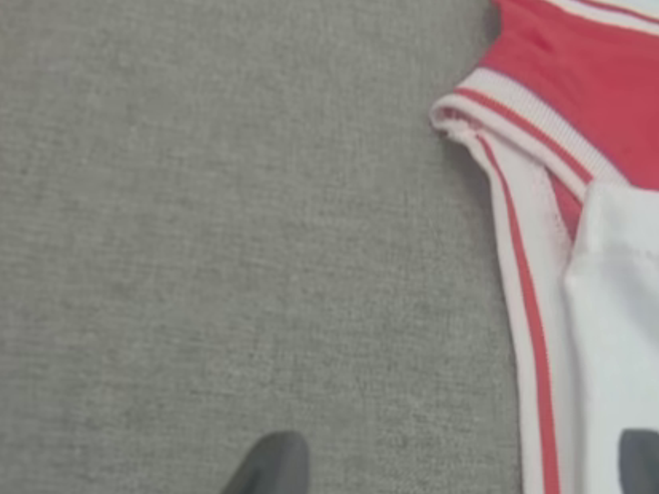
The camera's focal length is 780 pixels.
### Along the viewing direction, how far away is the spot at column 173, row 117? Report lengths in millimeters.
Estimated at 199 millimeters.

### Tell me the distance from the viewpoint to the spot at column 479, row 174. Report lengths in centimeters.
It's 20.1 centimeters away.

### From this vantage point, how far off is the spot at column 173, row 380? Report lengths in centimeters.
Somewhere near 15.7 centimeters.

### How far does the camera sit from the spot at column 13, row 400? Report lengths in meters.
It's 0.152 meters away.

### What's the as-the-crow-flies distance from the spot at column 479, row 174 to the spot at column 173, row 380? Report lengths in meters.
~0.092 meters

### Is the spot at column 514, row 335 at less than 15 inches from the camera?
Yes.

